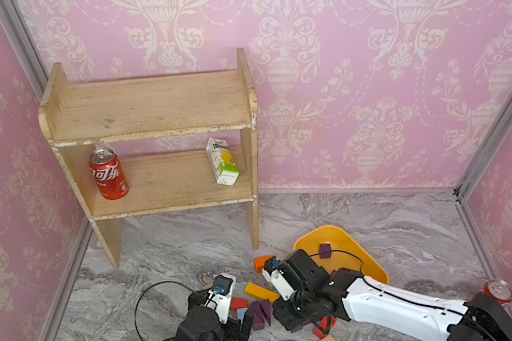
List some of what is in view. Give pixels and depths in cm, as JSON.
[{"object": "red cola can on shelf", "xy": [105, 168], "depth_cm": 84.0}, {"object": "wooden two-tier shelf", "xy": [159, 182], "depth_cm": 95.9}, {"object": "green white juice carton", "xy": [222, 160], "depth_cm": 92.4}]
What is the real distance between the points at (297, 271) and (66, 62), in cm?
75.7
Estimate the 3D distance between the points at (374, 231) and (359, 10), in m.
0.582
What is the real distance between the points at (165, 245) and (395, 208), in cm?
70.5
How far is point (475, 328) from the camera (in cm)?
46.9
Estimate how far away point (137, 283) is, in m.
1.025
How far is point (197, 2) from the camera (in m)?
0.833
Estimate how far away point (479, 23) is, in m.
0.860
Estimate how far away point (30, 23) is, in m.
0.866
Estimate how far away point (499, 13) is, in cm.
83.9
